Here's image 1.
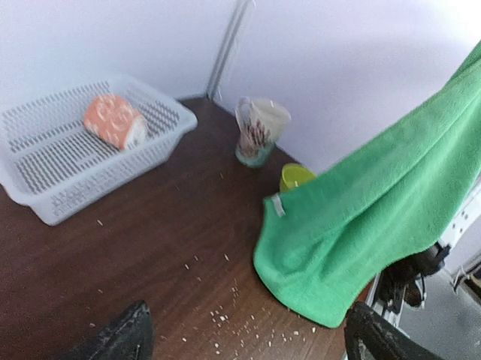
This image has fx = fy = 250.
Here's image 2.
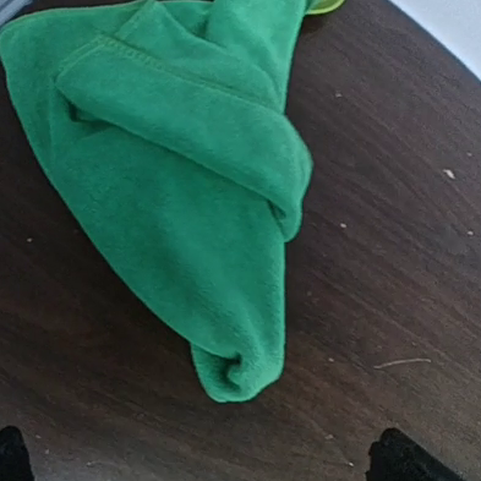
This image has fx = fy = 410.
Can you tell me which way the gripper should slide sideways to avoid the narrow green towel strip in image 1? left
